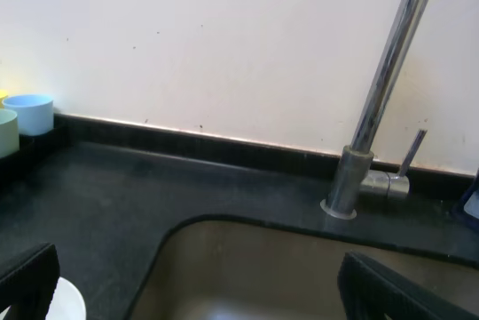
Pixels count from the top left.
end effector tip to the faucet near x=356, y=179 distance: 13.4 in
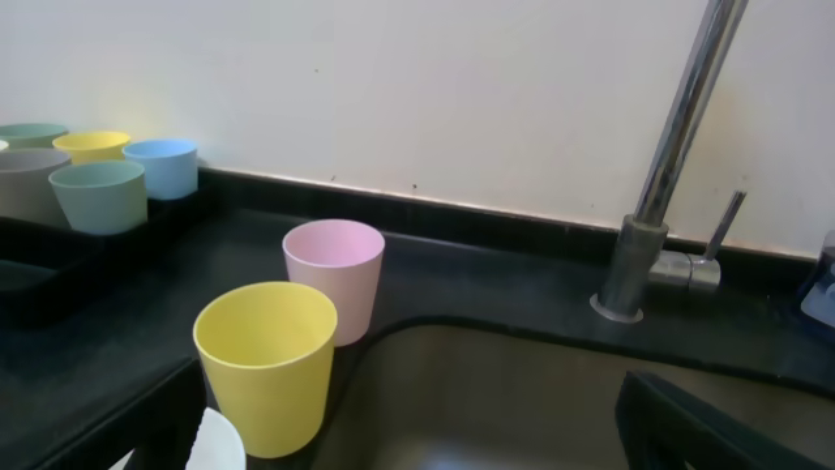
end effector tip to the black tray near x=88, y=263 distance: 14.6 in
